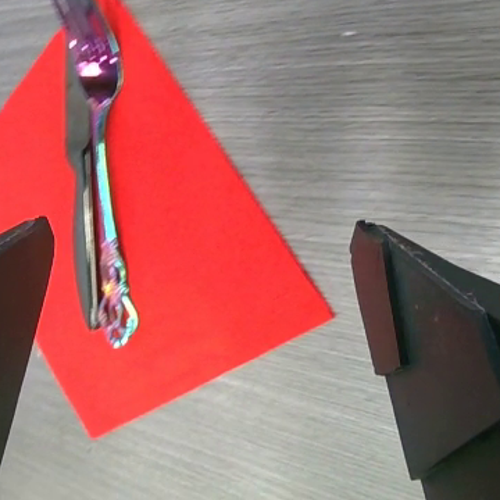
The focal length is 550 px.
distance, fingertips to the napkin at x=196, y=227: 12.5 cm.
